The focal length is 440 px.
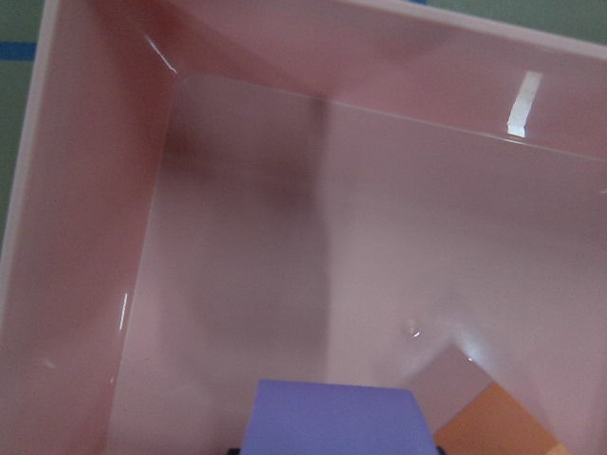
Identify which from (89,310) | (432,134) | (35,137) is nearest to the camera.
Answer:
(35,137)

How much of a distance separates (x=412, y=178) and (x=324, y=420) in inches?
5.63

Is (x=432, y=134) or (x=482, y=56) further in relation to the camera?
(x=432, y=134)

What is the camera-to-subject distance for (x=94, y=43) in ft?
0.524

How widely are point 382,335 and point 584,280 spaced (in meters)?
0.114

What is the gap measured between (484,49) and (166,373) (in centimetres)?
21.9

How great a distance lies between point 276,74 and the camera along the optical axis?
0.705ft

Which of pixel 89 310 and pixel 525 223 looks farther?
pixel 525 223

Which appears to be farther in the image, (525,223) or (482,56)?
(525,223)

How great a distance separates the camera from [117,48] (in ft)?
0.579

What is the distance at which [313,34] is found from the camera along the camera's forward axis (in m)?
0.163

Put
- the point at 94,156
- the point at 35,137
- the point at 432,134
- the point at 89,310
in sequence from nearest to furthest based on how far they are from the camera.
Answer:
the point at 35,137
the point at 94,156
the point at 89,310
the point at 432,134

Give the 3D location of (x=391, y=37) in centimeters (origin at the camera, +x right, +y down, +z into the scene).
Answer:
(3.0, -6.6, 15.2)

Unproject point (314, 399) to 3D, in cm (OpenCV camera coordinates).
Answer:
(0.4, 5.7, 14.7)

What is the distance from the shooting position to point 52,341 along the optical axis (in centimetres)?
17.8

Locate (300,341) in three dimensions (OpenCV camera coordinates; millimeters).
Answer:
(-2, 62, 244)

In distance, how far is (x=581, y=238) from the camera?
0.239 metres

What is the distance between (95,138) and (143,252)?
8.2cm

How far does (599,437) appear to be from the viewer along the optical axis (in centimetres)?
24.5

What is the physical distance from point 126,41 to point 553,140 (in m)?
0.209

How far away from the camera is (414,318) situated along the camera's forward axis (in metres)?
0.242

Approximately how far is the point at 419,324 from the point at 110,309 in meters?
0.163

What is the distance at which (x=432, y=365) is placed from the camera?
0.799 feet
